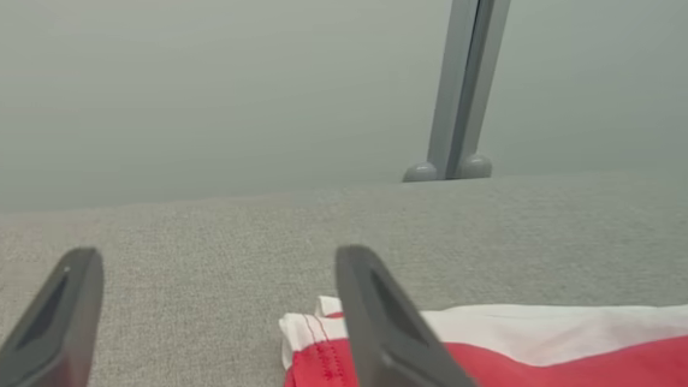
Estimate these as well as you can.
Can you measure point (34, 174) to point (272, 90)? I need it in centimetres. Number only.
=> 28.5
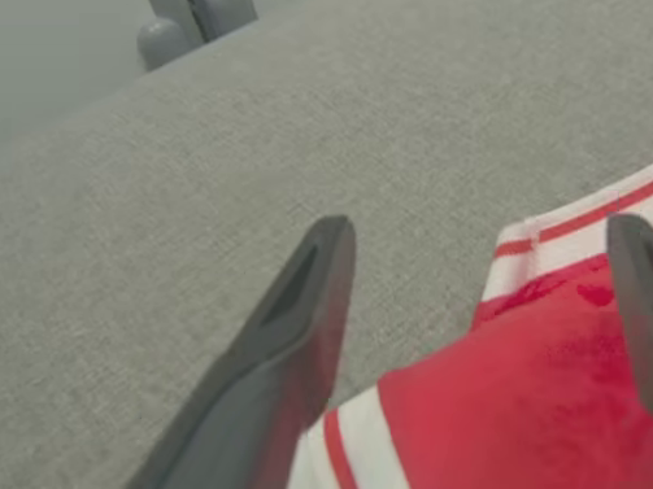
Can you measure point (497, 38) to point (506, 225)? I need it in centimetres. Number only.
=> 10.9
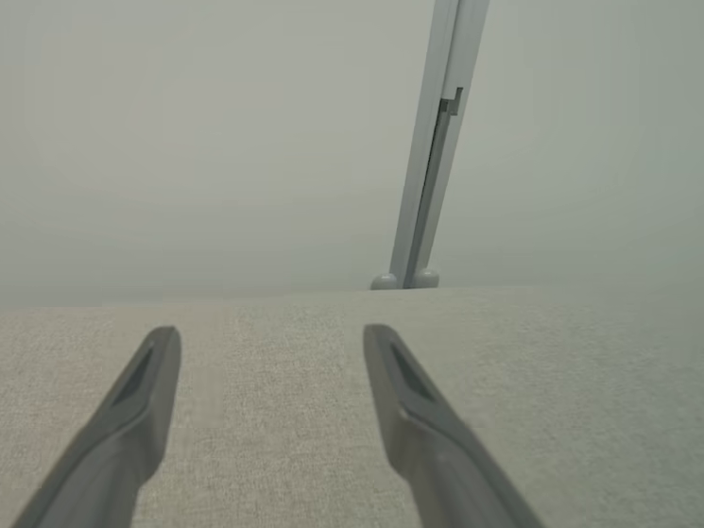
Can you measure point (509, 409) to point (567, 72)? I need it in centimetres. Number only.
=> 56.7
